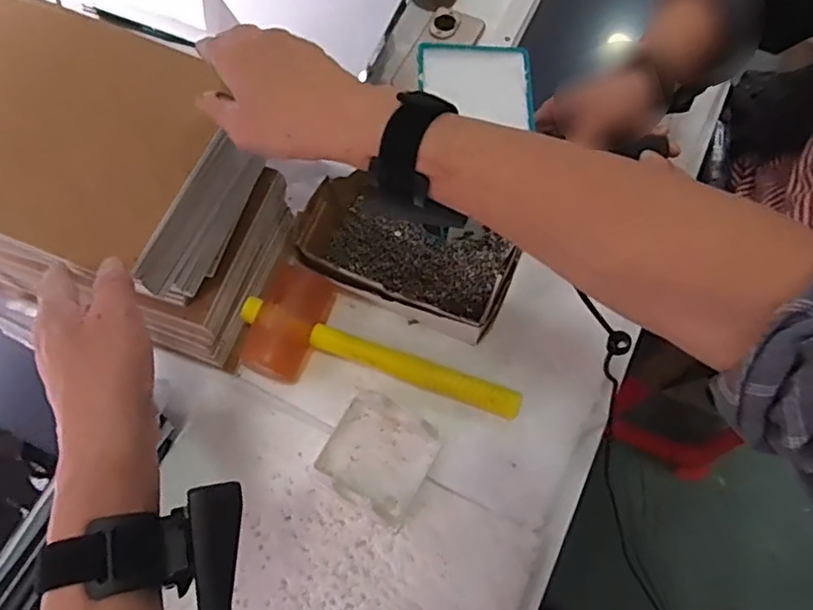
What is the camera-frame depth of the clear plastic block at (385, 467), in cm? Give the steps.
Opposite edges: (409, 410), (353, 504)
Actual size across the view ≈ 11.4 cm
Size in pixels = √((409 - 353)² + (504 - 410)²) = 109 px
Focal length ≈ 610 px
Depth = focal length · actual size / size in pixels = 610 · 11.4 / 109 = 63.8 cm
